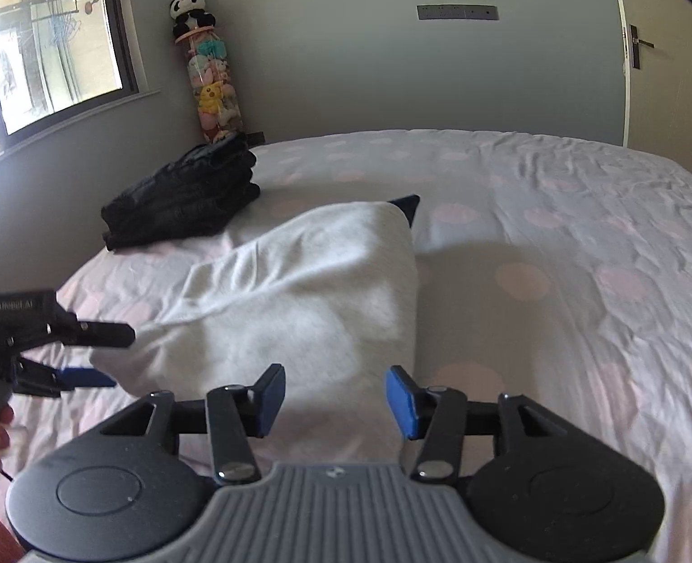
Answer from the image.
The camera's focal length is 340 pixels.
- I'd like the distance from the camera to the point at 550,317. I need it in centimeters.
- 29.6 centimeters
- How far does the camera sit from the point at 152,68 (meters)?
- 1.392 meters
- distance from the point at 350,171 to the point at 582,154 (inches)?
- 25.8 inches
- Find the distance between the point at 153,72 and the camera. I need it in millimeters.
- 1408 millimeters
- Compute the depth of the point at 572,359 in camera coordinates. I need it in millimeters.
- 249 millimeters
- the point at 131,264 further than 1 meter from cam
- nope
